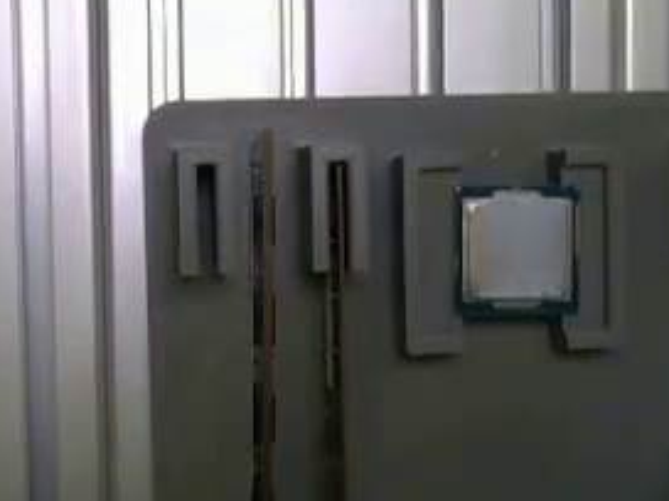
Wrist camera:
**How far away from the viewer does the spot at pixel (207,168) sit? Tell me briefly.**
About 10.8 inches from the camera.

**Find the depth of the spot at pixel (593,214). Tell me briefly.**
I'd estimate 11.5 inches.

**How far from the camera would you say the spot at pixel (360,192) is? Tell me briefly.**
Around 10.6 inches.

**please estimate depth for the spot at pixel (62,155)
Tell me briefly.**
Its depth is about 10.9 inches.

**Now find how far the spot at pixel (62,155) is from the spot at pixel (207,168). Tell me briefly.**
That's roughly 1.7 inches.

**For the log: distance between the spot at pixel (72,455) and the spot at pixel (397,273)? Tell me briefly.**
The distance is about 4.3 inches.

